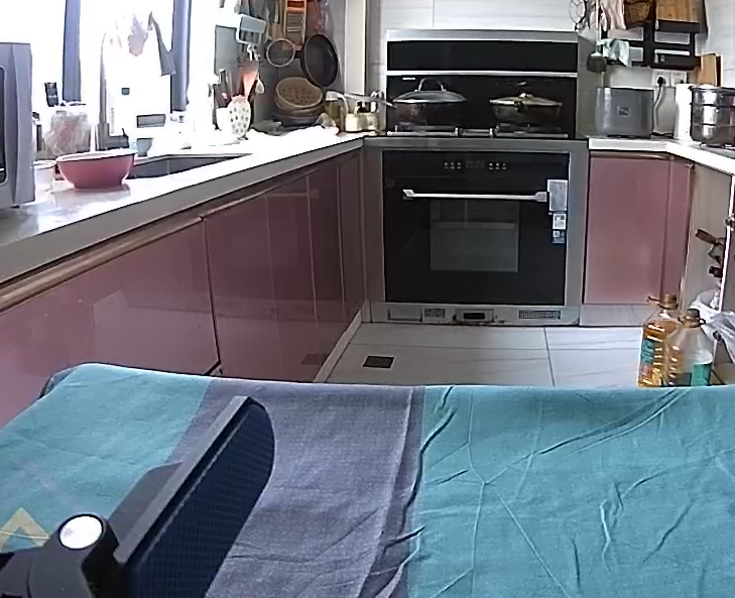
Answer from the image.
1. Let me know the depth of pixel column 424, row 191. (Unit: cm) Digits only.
248.6
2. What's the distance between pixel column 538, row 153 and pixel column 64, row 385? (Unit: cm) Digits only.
217.1
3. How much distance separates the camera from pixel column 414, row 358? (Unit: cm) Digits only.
235.2
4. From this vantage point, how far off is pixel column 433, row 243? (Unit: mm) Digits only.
2558
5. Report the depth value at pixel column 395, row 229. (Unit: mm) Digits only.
2564
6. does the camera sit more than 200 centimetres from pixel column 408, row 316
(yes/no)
yes
